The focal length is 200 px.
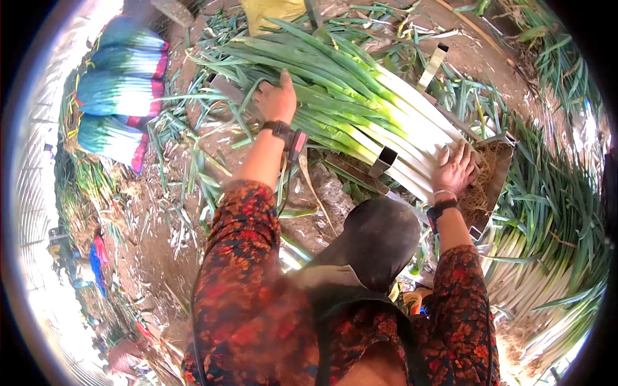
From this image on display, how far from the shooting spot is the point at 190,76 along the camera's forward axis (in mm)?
831

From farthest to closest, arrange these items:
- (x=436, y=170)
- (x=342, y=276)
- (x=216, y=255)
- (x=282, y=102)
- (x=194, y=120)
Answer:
(x=194, y=120)
(x=436, y=170)
(x=282, y=102)
(x=342, y=276)
(x=216, y=255)

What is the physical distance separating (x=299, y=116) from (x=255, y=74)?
0.191 metres

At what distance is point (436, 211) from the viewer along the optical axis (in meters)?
0.392

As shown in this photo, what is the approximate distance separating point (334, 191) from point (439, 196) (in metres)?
0.406

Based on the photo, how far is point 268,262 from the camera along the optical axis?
0.231 meters

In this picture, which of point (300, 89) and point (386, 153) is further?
point (300, 89)

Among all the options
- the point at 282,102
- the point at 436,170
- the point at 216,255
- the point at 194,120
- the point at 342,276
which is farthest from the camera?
the point at 194,120

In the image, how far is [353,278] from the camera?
29.6 centimetres

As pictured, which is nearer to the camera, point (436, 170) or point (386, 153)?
point (386, 153)

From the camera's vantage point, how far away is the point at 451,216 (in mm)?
328

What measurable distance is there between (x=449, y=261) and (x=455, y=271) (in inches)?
1.00

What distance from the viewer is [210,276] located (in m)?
0.181

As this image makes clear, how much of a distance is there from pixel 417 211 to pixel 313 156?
0.429m

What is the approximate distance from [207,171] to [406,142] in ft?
2.768

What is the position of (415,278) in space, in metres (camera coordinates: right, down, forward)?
(0.399, 0.322, 0.678)

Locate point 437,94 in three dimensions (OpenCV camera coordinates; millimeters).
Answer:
(452, -390, 565)

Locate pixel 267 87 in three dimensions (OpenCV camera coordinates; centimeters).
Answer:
(-10.8, -24.4, 37.6)

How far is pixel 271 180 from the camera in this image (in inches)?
13.16

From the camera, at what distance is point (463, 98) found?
58.4 cm

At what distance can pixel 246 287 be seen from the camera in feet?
0.585

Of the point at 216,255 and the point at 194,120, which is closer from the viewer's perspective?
the point at 216,255

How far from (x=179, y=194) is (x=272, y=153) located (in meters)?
0.876
